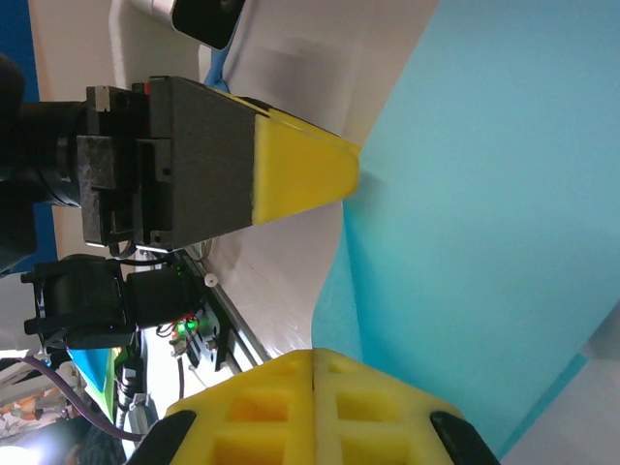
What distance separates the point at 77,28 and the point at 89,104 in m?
0.493

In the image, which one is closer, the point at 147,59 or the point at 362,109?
the point at 147,59

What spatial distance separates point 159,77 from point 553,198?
0.443 feet

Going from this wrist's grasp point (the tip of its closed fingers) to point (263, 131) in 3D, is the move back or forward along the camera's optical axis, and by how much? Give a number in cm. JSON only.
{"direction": "forward", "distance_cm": 2.7}

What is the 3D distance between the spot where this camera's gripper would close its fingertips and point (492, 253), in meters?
0.084

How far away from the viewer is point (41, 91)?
1.708ft

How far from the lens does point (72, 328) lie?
0.333m

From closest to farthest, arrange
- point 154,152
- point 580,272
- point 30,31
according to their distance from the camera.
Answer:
point 580,272 → point 154,152 → point 30,31

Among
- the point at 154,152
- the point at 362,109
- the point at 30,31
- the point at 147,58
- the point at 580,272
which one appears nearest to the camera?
the point at 580,272

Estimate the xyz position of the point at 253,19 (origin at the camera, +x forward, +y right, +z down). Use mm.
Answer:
(266, -39, -150)

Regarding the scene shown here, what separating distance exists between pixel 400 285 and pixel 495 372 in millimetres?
53

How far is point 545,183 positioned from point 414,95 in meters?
0.066

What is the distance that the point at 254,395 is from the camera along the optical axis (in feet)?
0.234

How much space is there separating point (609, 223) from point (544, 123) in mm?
36

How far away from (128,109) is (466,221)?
0.445 ft

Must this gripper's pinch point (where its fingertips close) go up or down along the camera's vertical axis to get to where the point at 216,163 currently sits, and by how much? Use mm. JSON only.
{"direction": "up", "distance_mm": 57}

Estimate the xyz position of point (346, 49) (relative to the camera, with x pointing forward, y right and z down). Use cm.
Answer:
(19.1, 1.9, -9.2)

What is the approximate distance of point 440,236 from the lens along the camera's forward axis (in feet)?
0.515

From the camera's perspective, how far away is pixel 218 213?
130 millimetres

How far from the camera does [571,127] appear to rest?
0.375 ft

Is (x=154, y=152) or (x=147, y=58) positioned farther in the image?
(x=147, y=58)

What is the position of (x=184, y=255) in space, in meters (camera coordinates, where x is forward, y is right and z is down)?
(0.438, -0.142, 0.026)

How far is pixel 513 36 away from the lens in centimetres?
12.5

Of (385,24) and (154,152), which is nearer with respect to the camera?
(154,152)

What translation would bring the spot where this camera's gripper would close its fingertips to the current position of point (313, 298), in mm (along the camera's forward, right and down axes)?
(145, 2, 8)

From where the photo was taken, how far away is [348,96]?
194 mm

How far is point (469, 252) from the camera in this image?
14.7 cm
